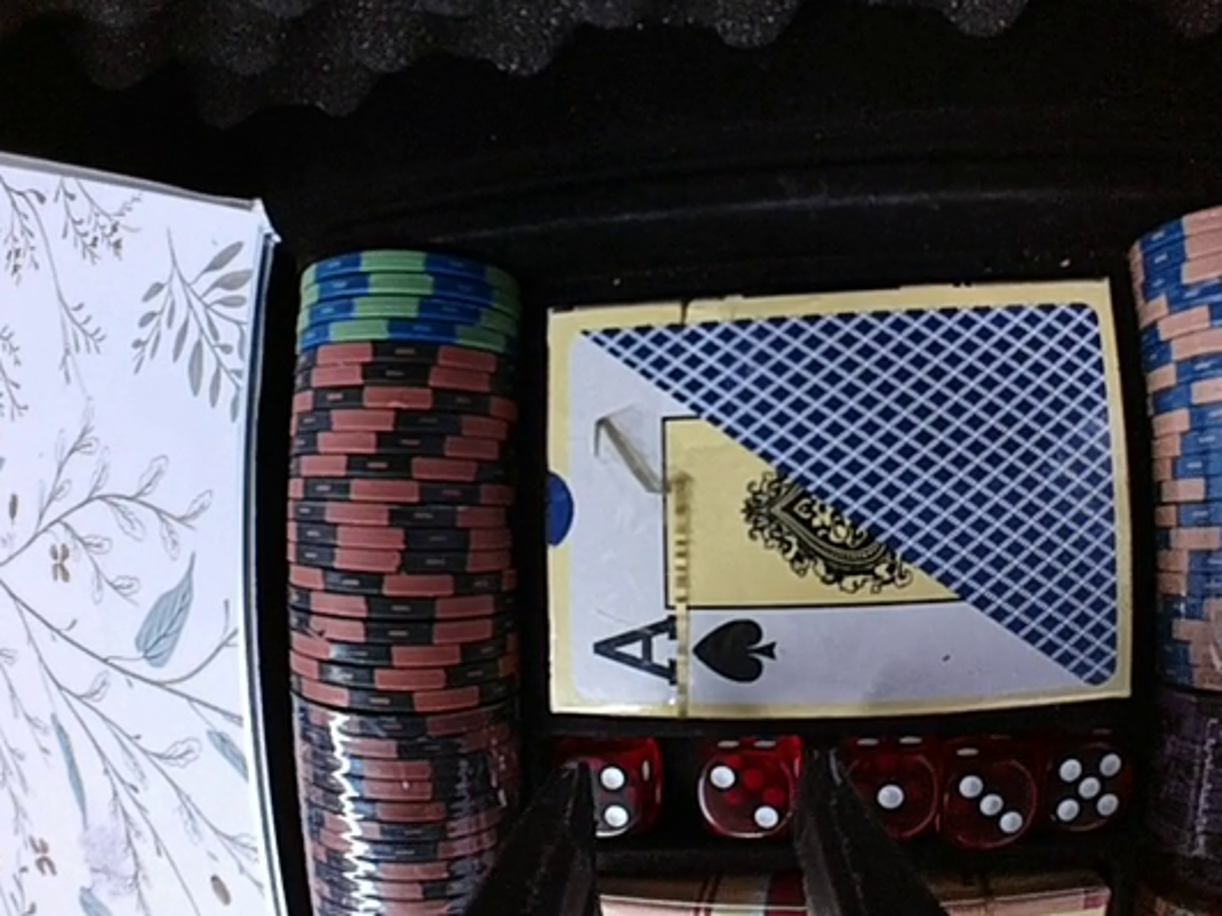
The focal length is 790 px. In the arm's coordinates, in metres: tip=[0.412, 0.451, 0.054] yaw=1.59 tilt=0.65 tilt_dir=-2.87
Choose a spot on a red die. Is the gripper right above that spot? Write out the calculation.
Red die: at (744, 779)
Spot straight below the gripper: (721, 753)
Offset right in the image ≈ 0.003 m
Offset up in the image ≈ -0.005 m
Image right, in the arm's axes = (cos(yaw), sin(yaw)) = (cos(1.59), sin(1.59)) = (-0.019, 1.000)
Image up, in the arm's axes = (-sin(yaw), cos(yaw)) = (-1.000, -0.019)
Move = offset right * image right + offset up * image up = 0.003 * (-0.019, 1.000) + (-0.005) * (-1.000, -0.019) = (0.005, 0.003) m
Goal = tip + move = (0.412, 0.451) + (0.005, 0.003) = (0.417, 0.454) m
Length of the move = sqrt(0.005^2 + 0.003^2) = 0.006 m
Lined up (within 0.02 m)? 0.006 < 0.02, so yes
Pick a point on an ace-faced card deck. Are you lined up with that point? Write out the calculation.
Ace-faced card deck: at (836, 502)
Spot straight below the gripper: (721, 753)
Offset right in the image ≈ 0.019 m
Offset up in the image ≈ 0.039 m
Image right, in the arm's axes = (cos(yaw), sin(yaw)) = (cos(1.59), sin(1.59)) = (-0.019, 1.000)
Image up, in the arm's axes = (-sin(yaw), cos(yaw)) = (-1.000, -0.019)
Move = offset right * image right + offset up * image up = 0.019 * (-0.019, 1.000) + 0.039 * (-1.000, -0.019) = (-0.039, 0.018) m
Goal = tip + move = (0.412, 0.451) + (-0.039, 0.018) = (0.373, 0.469) m
Length of the move = sqrt((-0.039)^2 + 0.018^2) = 0.043 m
Lined up (within 0.02 m)? 0.043 >= 0.02, so no
